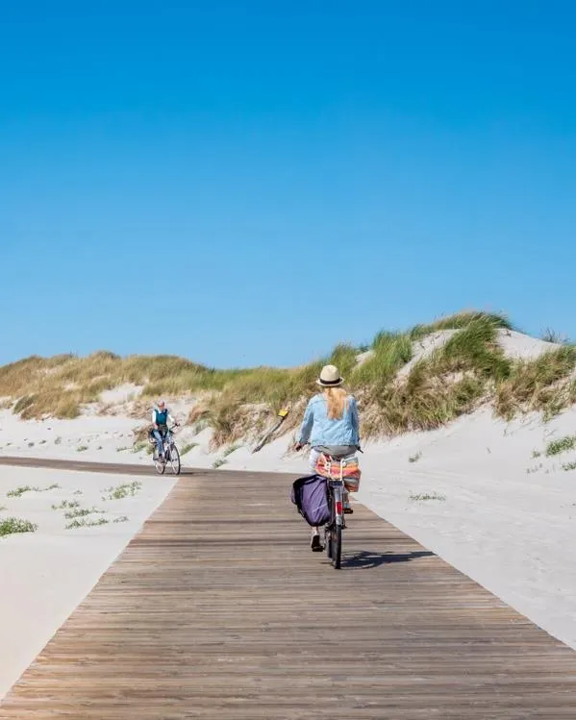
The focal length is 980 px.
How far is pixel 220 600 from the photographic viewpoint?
352 inches

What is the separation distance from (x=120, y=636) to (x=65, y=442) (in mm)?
47367

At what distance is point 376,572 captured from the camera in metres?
10.5

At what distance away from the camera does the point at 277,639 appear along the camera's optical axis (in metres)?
7.39

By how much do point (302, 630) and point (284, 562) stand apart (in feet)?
11.2

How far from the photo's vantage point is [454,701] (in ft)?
19.1

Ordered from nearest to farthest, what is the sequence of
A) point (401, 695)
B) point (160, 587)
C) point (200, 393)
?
point (401, 695) < point (160, 587) < point (200, 393)

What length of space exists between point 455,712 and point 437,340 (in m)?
29.9

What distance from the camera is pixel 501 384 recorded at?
2889cm

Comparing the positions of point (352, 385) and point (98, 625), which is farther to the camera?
point (352, 385)

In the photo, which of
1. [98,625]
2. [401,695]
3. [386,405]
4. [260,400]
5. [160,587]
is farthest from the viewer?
[260,400]

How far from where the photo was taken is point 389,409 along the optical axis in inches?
1233

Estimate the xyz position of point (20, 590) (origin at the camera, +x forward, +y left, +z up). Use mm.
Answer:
(9641, 2639, -2278)

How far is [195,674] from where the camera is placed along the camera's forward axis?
639 centimetres

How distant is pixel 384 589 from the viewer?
9.45 metres

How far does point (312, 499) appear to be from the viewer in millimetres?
11047

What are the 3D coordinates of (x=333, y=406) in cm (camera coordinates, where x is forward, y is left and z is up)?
(1092, -51, -52)

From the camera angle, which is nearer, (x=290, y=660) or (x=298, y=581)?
(x=290, y=660)

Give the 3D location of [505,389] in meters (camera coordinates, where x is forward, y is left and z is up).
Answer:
(28.50, -6.34, -0.87)

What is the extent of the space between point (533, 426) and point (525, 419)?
29.4 inches

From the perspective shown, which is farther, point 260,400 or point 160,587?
point 260,400

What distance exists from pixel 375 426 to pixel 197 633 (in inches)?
950

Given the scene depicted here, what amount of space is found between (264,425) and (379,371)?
6.23 metres
